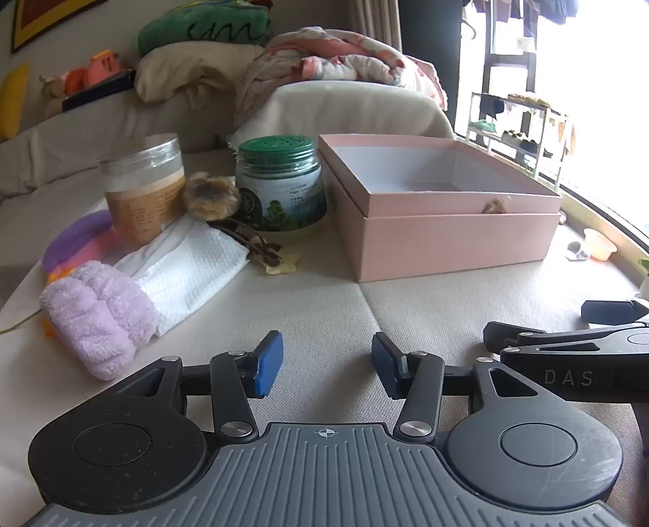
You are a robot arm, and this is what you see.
Which has the lower depth value, the spot at pixel 318,263 or the brown fur pompom near 209,194?
Options: the brown fur pompom near 209,194 | the spot at pixel 318,263
-> the brown fur pompom near 209,194
farther from camera: the spot at pixel 298,44 or the spot at pixel 439,315?
Options: the spot at pixel 439,315 | the spot at pixel 298,44
-> the spot at pixel 298,44
Could you estimate how far the sofa cushion near 325,308 is from the camera?
Options: 11.4 cm | 6.4 cm | 3.6 cm | 20.2 cm
-> 20.2 cm
closest to cam between the spot at pixel 479,142 and the spot at pixel 139,58?
Options: the spot at pixel 479,142 | the spot at pixel 139,58
-> the spot at pixel 139,58
From this vantage point, how far off is the spot at pixel 506,183?
Options: 13.8 cm | 6.4 cm | 29.5 cm
-> 29.5 cm
The spot at pixel 439,315 is how far from the sofa cushion near 325,308?
Options: 5.6 cm | 7.8 cm | 15.5 cm | 11.0 cm
-> 7.8 cm
